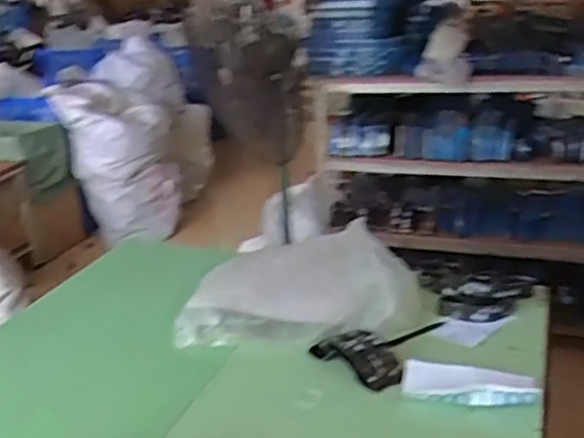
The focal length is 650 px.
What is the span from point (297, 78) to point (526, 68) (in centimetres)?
75.0

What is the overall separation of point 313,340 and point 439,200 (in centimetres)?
157.9

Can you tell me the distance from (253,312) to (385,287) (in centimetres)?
25.2

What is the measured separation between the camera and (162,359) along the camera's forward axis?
1.517 meters

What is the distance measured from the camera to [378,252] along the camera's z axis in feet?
4.286

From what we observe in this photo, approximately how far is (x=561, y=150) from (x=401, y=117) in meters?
0.581

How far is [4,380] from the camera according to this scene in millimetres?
1266

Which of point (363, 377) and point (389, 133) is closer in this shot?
point (363, 377)

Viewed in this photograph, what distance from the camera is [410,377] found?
1.067 metres

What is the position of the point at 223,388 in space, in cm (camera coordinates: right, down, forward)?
(-11.6, 28.4, 107.7)

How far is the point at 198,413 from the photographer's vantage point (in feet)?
3.533

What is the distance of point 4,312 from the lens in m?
2.372

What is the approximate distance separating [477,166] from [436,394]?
134.5cm

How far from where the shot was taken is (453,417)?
3.340 feet

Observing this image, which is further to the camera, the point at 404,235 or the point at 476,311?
the point at 404,235

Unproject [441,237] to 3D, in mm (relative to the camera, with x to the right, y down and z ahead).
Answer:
(548, 67, 2413)

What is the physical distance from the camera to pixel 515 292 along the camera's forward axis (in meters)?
1.258

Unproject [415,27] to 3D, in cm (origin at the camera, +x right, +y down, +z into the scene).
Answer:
(41.0, -64.0, 217.8)

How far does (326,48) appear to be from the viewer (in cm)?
219.2

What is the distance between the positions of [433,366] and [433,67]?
4.074ft

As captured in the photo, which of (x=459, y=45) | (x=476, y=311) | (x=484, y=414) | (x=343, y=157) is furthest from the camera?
(x=343, y=157)

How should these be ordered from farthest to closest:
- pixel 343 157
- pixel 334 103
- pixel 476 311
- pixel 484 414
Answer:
1. pixel 334 103
2. pixel 343 157
3. pixel 476 311
4. pixel 484 414

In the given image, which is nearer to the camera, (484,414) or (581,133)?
(484,414)
